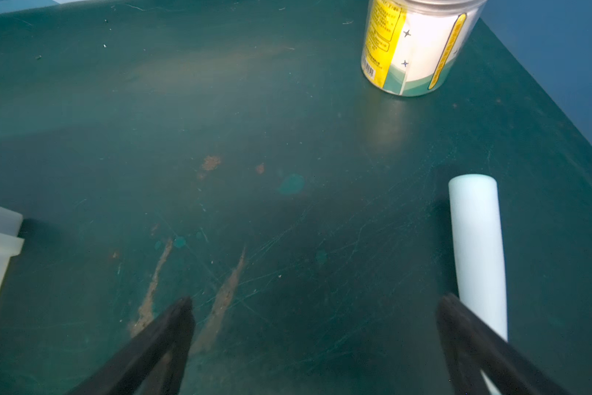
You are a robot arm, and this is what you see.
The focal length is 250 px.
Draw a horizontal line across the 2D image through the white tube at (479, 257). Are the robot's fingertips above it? No.
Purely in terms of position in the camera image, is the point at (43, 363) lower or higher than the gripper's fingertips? In the camera image, the point at (43, 363) appears lower than the gripper's fingertips.
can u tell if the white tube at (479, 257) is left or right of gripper For the white tube at (479, 257), it's right.
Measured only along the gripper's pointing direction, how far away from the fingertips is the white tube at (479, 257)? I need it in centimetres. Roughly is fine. 4 centimetres.
